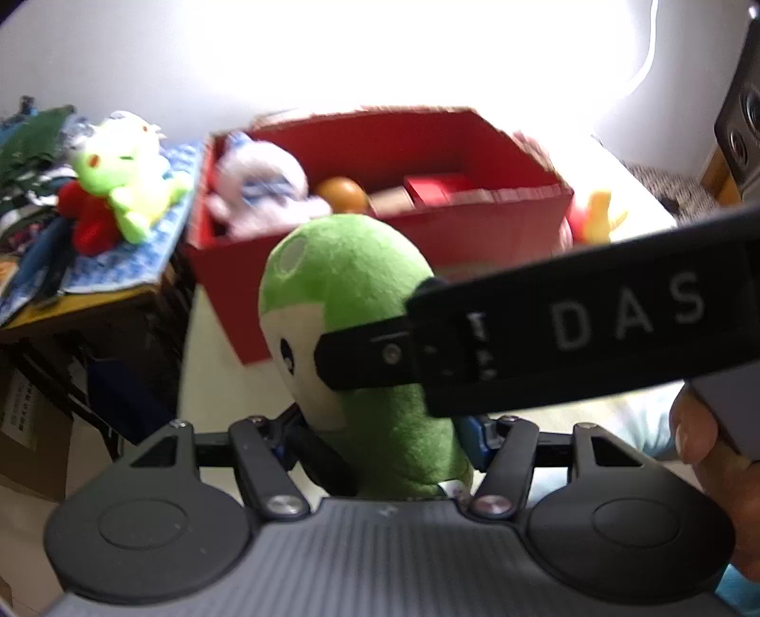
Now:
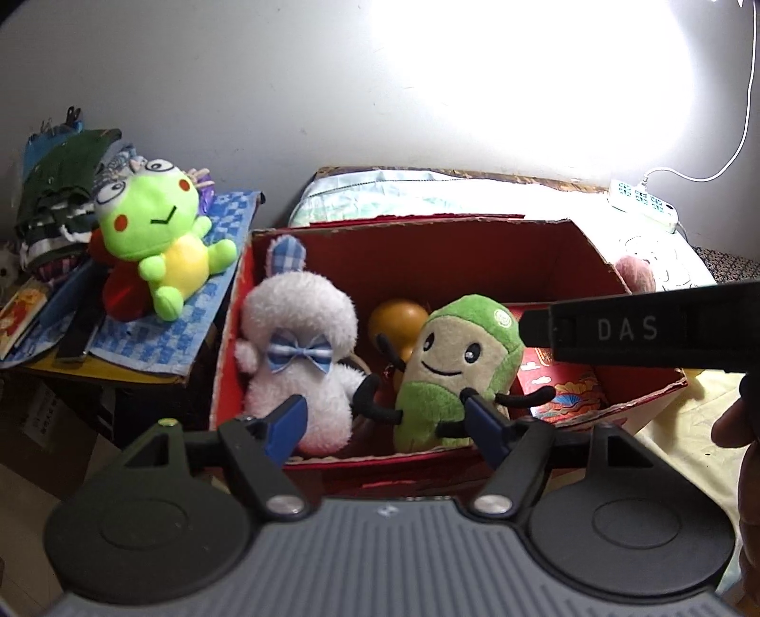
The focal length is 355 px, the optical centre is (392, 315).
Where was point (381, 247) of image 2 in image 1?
[317, 137]
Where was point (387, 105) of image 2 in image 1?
[313, 58]
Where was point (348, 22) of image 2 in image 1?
out of view
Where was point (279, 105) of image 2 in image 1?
[217, 68]
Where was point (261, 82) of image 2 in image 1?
[201, 50]
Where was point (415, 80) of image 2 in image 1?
[337, 34]
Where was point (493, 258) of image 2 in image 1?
[407, 142]
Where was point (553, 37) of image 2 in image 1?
out of view
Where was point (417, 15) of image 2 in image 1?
out of view
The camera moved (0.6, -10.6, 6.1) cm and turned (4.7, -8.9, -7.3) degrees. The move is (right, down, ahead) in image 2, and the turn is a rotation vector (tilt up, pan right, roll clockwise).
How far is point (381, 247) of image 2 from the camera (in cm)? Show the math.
In image 1: (317, 137)
Lens distortion: too large to triangulate
Depth by eye ≈ 28.8 cm
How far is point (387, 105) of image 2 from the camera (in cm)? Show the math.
In image 1: (313, 58)
Lens distortion: too large to triangulate
Depth by eye ≈ 57.3 cm
